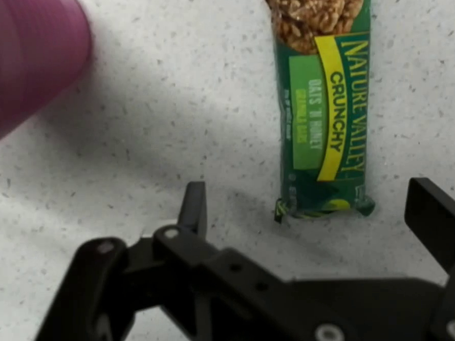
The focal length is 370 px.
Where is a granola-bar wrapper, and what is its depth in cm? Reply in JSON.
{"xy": [318, 2], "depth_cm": 15.1}
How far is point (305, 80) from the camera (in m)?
0.161
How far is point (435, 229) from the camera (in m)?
0.137
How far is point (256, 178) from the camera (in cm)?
20.3
